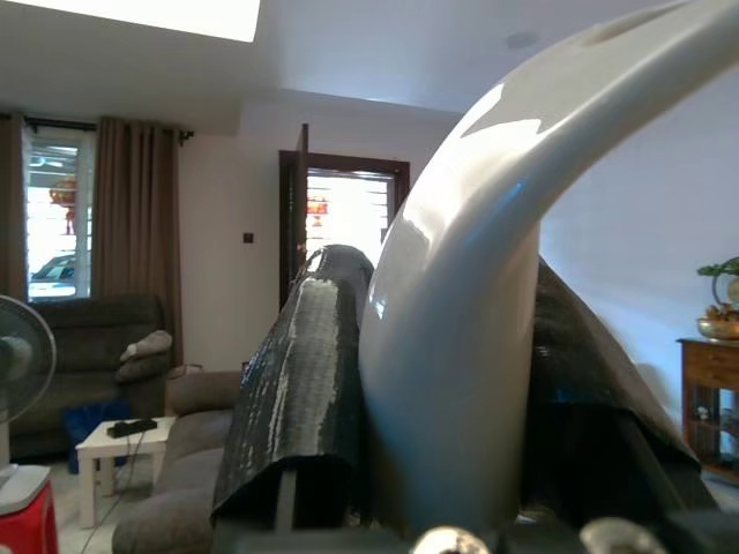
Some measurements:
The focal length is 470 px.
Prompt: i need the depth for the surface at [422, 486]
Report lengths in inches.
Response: Maybe 2.4 inches.

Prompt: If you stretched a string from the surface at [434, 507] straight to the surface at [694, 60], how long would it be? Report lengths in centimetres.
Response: Looks like 6.9 centimetres.

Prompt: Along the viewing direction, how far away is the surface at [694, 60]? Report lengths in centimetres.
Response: Around 6.1 centimetres.

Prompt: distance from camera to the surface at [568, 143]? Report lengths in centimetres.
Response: 6.5 centimetres from the camera.

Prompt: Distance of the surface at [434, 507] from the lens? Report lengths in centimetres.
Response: 6.3 centimetres.

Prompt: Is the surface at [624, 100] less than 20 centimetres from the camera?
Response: Yes

